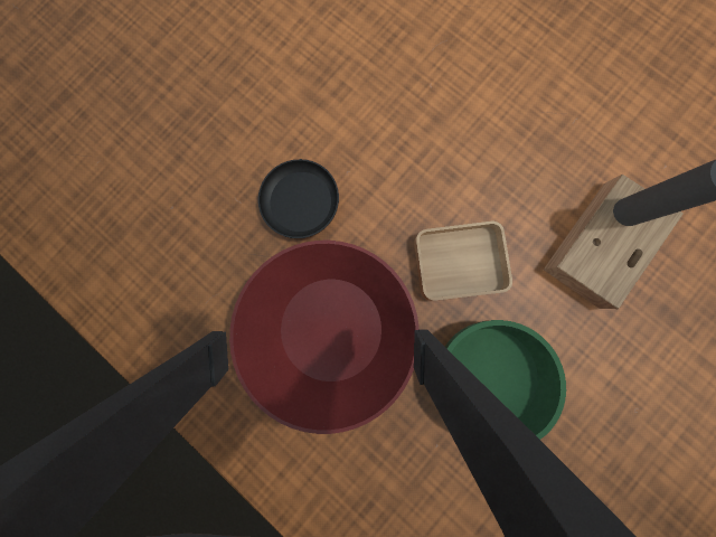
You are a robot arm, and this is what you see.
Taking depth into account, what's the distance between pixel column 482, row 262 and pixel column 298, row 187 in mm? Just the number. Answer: 156
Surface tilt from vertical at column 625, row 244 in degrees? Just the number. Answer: 90
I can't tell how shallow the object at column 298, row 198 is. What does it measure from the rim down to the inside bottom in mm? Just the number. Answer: 8
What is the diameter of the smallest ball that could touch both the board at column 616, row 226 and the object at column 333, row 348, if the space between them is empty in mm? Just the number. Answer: 111
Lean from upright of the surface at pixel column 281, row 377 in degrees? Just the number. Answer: 29
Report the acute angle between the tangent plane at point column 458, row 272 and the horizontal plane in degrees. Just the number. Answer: 0
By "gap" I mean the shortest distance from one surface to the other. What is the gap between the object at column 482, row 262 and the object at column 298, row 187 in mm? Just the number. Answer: 64
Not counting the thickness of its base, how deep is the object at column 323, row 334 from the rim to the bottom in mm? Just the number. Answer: 38
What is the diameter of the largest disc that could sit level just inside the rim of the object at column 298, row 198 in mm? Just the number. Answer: 60
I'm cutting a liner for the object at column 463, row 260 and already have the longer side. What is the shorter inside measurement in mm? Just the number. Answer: 49
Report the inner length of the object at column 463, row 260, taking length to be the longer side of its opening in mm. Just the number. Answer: 60
